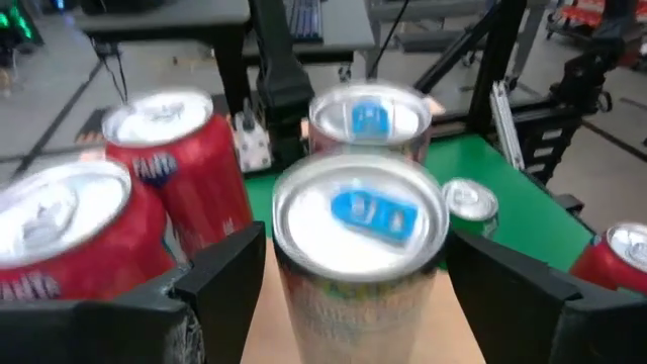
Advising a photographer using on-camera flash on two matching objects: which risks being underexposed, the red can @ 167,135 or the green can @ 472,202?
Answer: The green can
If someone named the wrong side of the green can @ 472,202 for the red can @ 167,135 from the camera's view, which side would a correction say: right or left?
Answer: Left
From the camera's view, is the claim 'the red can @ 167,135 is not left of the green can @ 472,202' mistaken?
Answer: Yes
